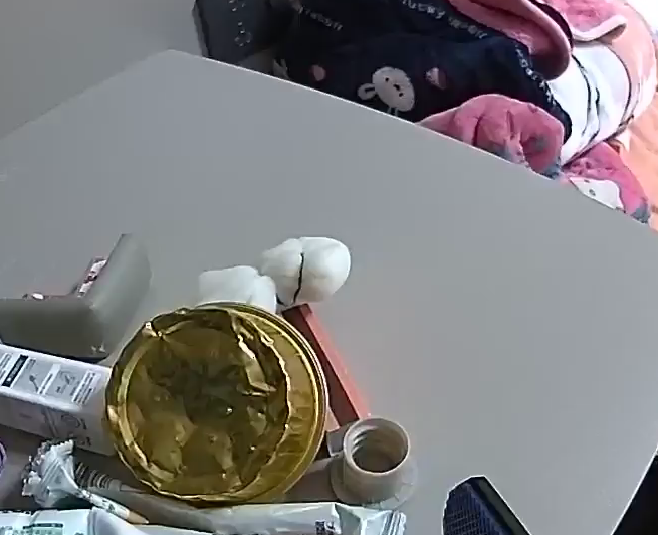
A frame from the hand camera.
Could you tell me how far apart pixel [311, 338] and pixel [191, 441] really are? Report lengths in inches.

That's roughly 3.0 in.

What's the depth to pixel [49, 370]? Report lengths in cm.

Somewhere near 23.4 cm.

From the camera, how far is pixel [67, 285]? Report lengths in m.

Depth: 0.316 m.

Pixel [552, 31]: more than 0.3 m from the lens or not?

yes

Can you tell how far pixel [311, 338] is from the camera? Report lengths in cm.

Its depth is about 25.9 cm.

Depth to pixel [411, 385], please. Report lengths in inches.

Depth: 10.3 in.

